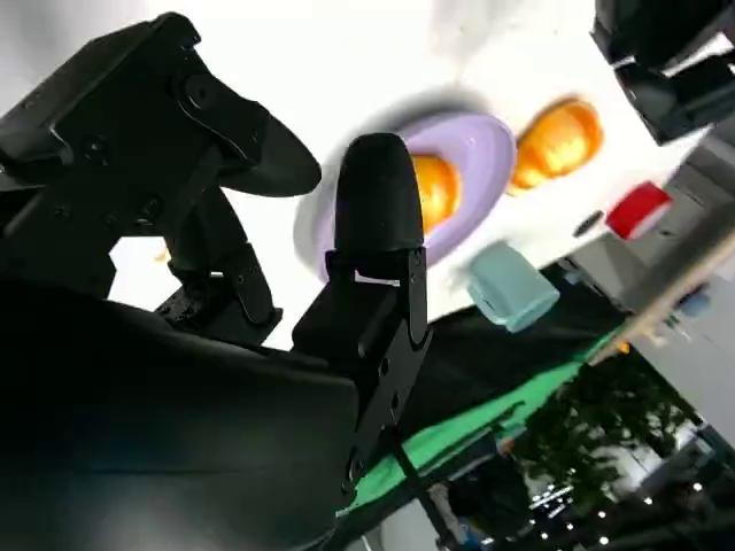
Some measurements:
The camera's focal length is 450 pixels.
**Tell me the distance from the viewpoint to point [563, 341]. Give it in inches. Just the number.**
44.3

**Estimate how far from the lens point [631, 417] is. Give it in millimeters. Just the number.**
3975

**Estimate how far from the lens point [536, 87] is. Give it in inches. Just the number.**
14.4

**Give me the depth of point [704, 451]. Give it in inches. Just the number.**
164.5

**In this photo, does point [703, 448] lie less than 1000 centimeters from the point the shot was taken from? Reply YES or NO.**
YES

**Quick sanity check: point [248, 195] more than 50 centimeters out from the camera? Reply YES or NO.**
NO

